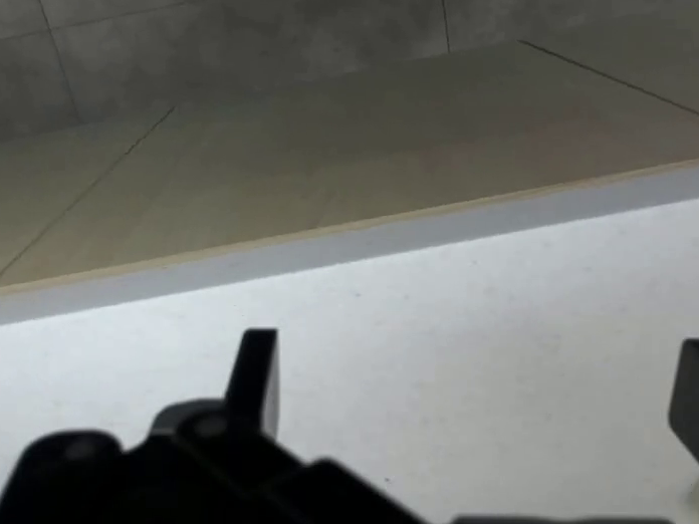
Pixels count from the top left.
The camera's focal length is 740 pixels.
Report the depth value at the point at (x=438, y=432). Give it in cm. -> Around 39.1 cm.
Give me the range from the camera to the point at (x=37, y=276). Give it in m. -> The camera is 0.453 m from the point at (x=37, y=276).
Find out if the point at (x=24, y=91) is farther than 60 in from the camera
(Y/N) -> N.
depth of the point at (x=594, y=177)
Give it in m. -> Around 0.417 m.
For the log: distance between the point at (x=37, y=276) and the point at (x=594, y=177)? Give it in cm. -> I get 33.7 cm.
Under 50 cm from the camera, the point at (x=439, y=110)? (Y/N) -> N.
